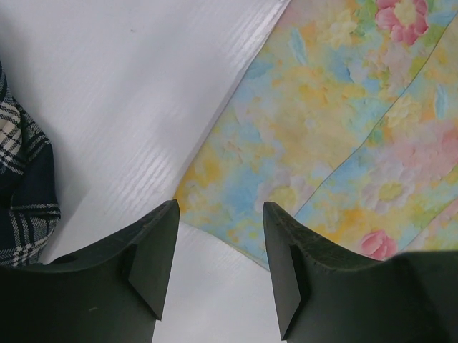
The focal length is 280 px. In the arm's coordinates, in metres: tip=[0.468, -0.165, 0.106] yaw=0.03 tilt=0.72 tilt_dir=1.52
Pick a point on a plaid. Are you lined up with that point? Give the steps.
Plaid: at (29, 207)
Where the gripper would land if lowered straight down: (217, 177)
Offset right in the image ≈ -0.129 m
Offset up in the image ≈ -0.012 m
Image right, in the arm's axes = (cos(yaw), sin(yaw)) = (cos(0.03), sin(0.03)) = (1.000, 0.030)
Image up, in the arm's axes = (-sin(yaw), cos(yaw)) = (-0.030, 1.000)
Move = offset right * image right + offset up * image up = -0.129 * (1.000, 0.030) + (-0.012) * (-0.030, 1.000) = (-0.129, -0.016) m
Target = tip + move = (0.468, -0.165) + (-0.129, -0.016) = (0.339, -0.181) m
Distance to move = sqrt((-0.129)^2 + (-0.016)^2) = 0.130 m
Lined up (within 0.02 m)? 0.130 >= 0.02, so no
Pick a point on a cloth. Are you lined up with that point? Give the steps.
Cloth: at (336, 128)
Where the gripper would land if lowered straight down: (217, 177)
Offset right in the image ≈ 0.099 m
Offset up in the image ≈ 0.038 m
Image right, in the arm's axes = (cos(yaw), sin(yaw)) = (cos(0.03), sin(0.03)) = (1.000, 0.030)
Image up, in the arm's axes = (-sin(yaw), cos(yaw)) = (-0.030, 1.000)
Move = offset right * image right + offset up * image up = 0.099 * (1.000, 0.030) + 0.038 * (-0.030, 1.000) = (0.098, 0.041) m
Target = tip + move = (0.468, -0.165) + (0.098, 0.041) = (0.566, -0.124) m
Distance to move = sqrt(0.098^2 + 0.041^2) = 0.106 m
Lined up (within 0.02 m)? 0.106 >= 0.02, so no
